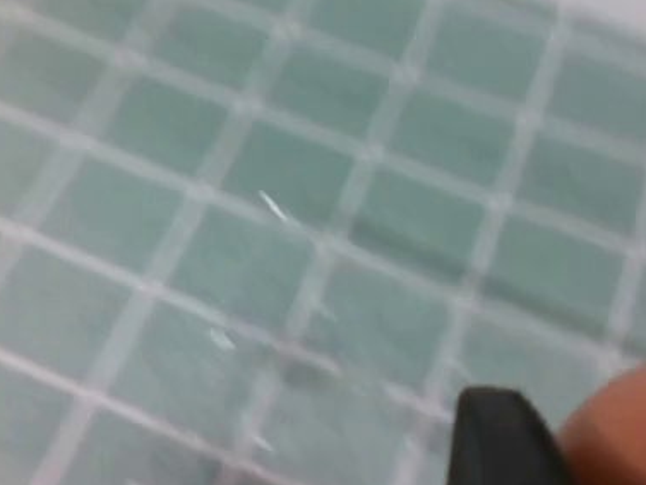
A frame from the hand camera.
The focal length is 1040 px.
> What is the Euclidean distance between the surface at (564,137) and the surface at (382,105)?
Approx. 7 centimeters
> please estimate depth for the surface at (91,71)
Approx. 39 centimeters
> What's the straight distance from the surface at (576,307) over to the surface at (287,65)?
Approx. 14 centimeters
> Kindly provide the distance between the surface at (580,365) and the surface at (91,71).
Approx. 21 centimeters
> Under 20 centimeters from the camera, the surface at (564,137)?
Nope
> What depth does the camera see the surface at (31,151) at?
Approx. 37 centimeters
